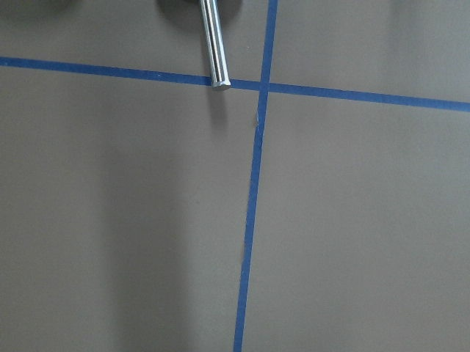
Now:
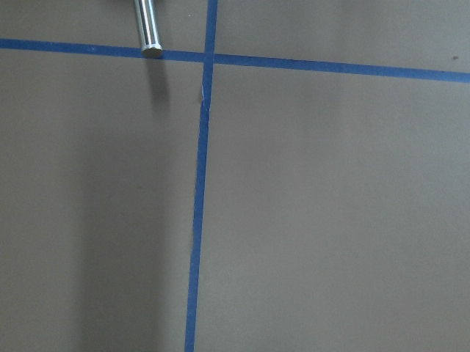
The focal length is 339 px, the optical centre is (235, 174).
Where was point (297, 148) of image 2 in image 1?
[341, 171]
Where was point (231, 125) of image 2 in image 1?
[282, 148]
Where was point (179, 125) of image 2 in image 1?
[235, 147]
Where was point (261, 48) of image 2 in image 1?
[313, 78]
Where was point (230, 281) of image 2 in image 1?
[276, 288]
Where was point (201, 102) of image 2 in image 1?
[256, 127]
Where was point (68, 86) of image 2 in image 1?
[136, 109]
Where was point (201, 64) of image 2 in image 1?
[257, 92]
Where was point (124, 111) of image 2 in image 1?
[186, 133]
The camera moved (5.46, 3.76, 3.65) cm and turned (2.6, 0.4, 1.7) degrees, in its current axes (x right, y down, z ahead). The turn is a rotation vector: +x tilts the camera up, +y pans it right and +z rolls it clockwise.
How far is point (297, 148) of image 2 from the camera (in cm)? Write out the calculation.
Match in image 1: (341, 171)
Lens distortion: small
Without the rotation = (341, 171) rotated by (-2.6, -0.4, -1.7) degrees = (339, 183)
Parallax in x = 339 - 297 = 42 px
Pixels from centre = 339 - 235 = 104 px
Depth = (focal length × move right - pixels from centre × move ahead) / parallax = (339 × 5.46 - 104 × 3.65) / 42 = (1850.94 - 379.6) / 42 = 1471.34 / 42 = 35.0 cm
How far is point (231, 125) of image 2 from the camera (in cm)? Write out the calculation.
Match in image 1: (282, 148)
Lens distortion: small
Without the rotation = (282, 148) rotated by (-2.6, -0.4, -1.7) degrees = (279, 162)
Parallax in x = 279 - 231 = 48 px
Pixels from centre = 279 - 235 = 44 px
Depth = (focal length × move right - pixels from centre × move ahead) / parallax = (339 × 5.46 - 44 × 3.65) / 48 = (1850.94 - 160.6) / 48 = 1690.34 / 48 = 35.2 cm
